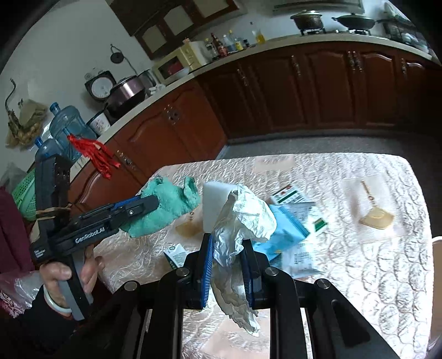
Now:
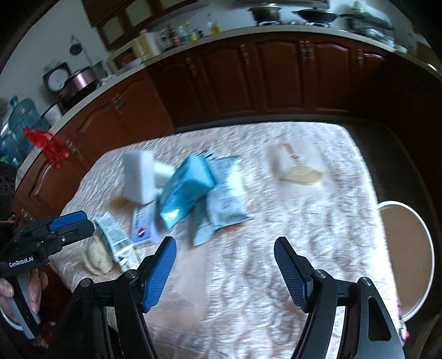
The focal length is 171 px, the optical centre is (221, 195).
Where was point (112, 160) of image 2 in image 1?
[173, 178]
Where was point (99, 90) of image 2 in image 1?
[149, 100]
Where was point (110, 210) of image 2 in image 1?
[177, 235]
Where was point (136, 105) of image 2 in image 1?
[188, 116]
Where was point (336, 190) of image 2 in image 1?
[404, 235]
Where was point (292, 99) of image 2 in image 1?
[344, 113]
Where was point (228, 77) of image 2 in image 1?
[281, 89]
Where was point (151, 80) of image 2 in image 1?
[202, 90]
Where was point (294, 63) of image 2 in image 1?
[344, 75]
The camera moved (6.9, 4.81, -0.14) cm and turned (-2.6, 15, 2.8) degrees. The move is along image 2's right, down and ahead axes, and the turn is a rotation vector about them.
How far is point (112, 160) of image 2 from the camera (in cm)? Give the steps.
In image 1: (173, 178)
Lens distortion: too large to triangulate
Depth ≈ 47.1 cm
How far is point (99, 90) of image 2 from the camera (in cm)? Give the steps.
In image 1: (149, 100)
Lens distortion: too large to triangulate
Depth ≈ 66.2 cm
